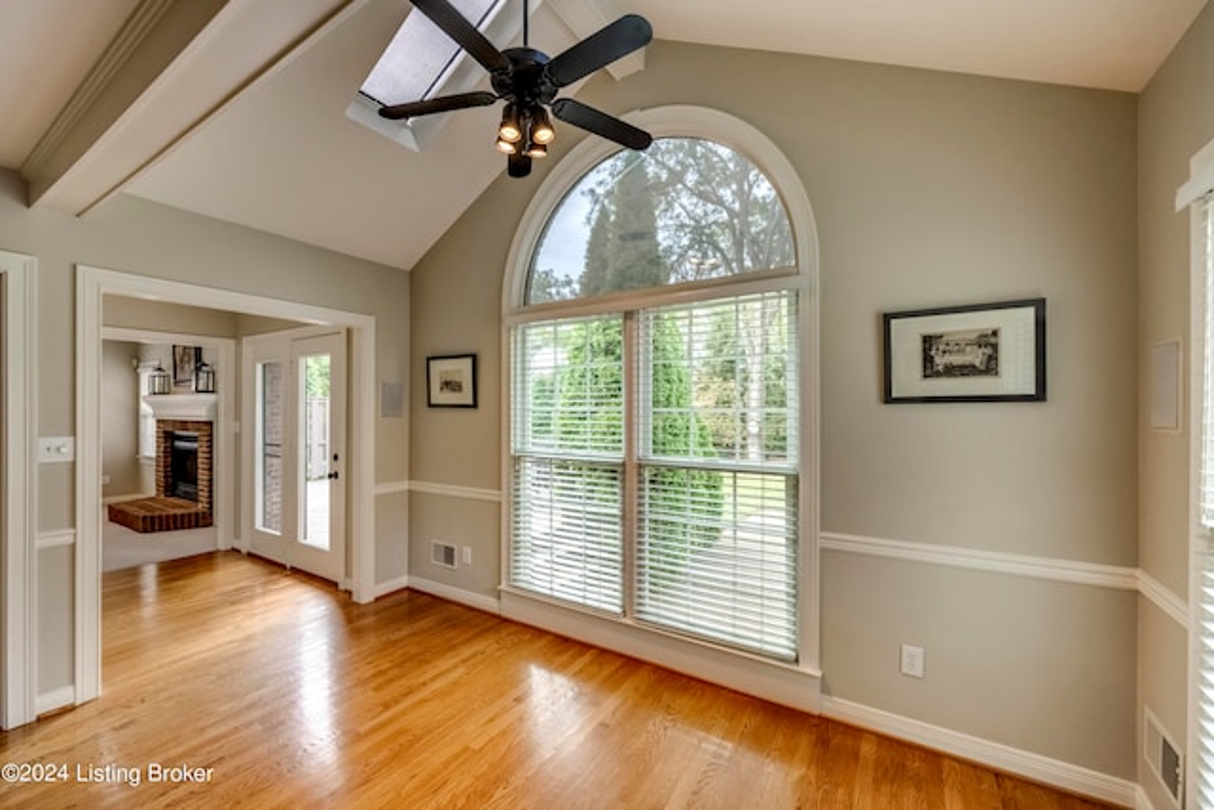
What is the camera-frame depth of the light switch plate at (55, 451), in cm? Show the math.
Opposite edges: (37, 449), (74, 449)
Real span across the line of sight: about 16.4 cm
Span in pixels = 74 - 37 = 37 px
Focal length: about 510 px
Distance = focal length * real span / span in pixels = 510 * 16.4 / 37 = 226.1 cm
